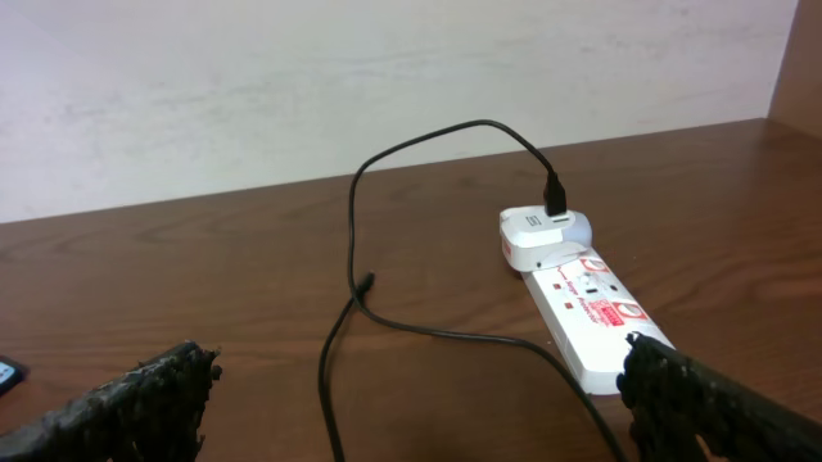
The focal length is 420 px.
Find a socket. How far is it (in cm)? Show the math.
Position in the image: (585, 302)
Edge pixels: (556, 342), (627, 291)
Apparent size = √((627 − 556)² + (342 − 291)²) = 87 px
Actual size ≈ 6.2 cm
Depth = focal length × actual size ÷ apparent size = 420 × 6.2 ÷ 87 = 29.9 cm
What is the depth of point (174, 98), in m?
0.535
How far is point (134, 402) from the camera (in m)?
0.070
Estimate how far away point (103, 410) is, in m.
0.065
